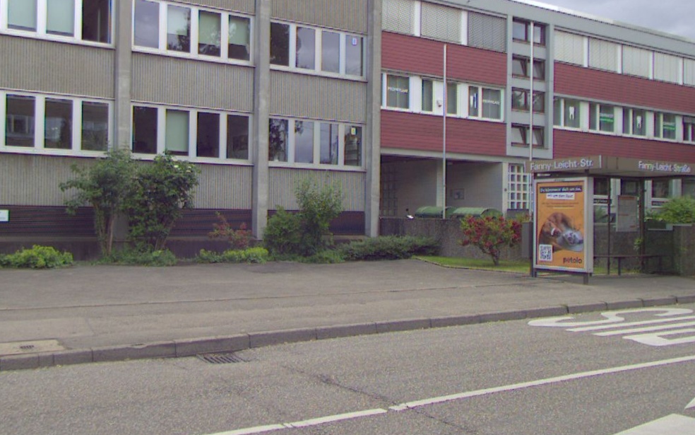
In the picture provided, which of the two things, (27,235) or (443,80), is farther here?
(443,80)

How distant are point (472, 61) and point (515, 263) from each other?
14727mm

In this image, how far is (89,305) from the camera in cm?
939

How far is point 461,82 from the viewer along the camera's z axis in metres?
30.7

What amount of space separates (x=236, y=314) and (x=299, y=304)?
48.5 inches

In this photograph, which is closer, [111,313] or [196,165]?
[111,313]

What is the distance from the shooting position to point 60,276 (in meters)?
12.8

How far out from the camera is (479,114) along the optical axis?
103 feet

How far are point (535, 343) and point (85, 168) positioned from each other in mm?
15292

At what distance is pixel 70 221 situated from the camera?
19.8 meters

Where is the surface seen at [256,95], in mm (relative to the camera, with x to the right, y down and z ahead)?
(-3103, -3940, 23207)

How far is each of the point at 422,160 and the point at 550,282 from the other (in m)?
18.3

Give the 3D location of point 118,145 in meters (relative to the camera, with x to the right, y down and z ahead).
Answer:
(-6.88, -2.08, 20.14)

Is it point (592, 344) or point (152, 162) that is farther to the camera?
point (152, 162)

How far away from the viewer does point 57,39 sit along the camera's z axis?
19.5m

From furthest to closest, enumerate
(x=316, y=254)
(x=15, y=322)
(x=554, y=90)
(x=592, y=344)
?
(x=554, y=90) → (x=316, y=254) → (x=592, y=344) → (x=15, y=322)

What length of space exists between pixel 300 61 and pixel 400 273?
471 inches

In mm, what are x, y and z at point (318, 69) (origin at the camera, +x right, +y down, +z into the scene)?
(-1069, -5133, 25132)

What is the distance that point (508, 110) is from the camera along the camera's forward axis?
32.6 meters

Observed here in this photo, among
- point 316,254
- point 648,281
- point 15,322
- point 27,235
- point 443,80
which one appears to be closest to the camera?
point 15,322

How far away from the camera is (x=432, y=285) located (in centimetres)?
1300

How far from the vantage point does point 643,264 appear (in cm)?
1825

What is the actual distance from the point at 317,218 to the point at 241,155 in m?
3.55
